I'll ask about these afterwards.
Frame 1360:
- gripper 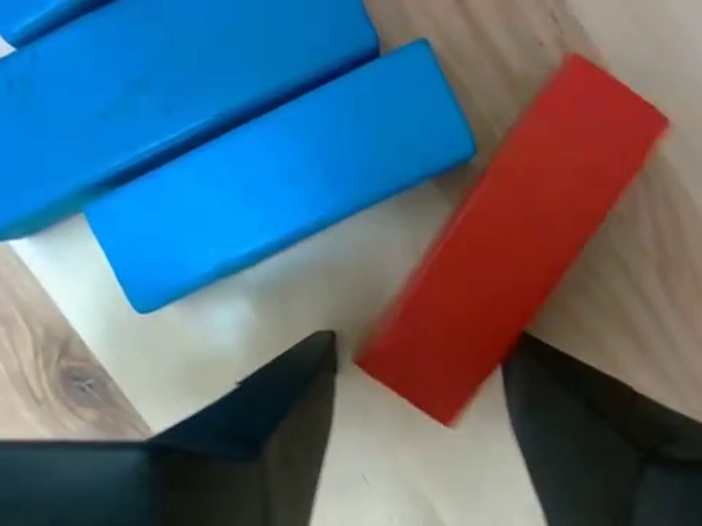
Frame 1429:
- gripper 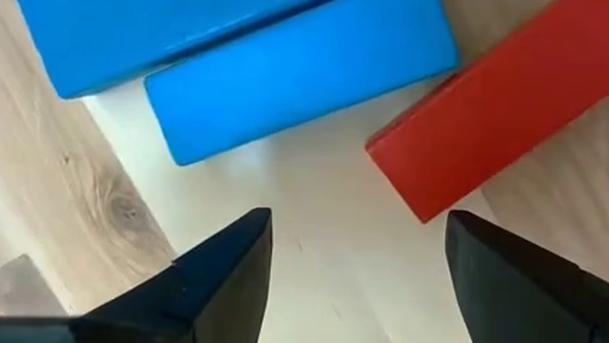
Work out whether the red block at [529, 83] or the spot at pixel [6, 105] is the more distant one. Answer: The spot at pixel [6, 105] is the more distant one.
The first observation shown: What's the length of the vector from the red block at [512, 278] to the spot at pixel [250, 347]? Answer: Best guess: 2.4 inches.
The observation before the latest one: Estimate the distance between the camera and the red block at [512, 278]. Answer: The depth is 3.5 inches.
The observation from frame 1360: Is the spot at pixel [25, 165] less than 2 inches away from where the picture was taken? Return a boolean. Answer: False
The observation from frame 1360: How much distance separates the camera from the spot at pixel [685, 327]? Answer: I'd say 4.1 inches.
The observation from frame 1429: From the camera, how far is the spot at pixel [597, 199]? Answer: Close to 4.7 inches.
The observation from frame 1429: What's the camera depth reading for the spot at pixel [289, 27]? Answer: Around 4.2 inches.
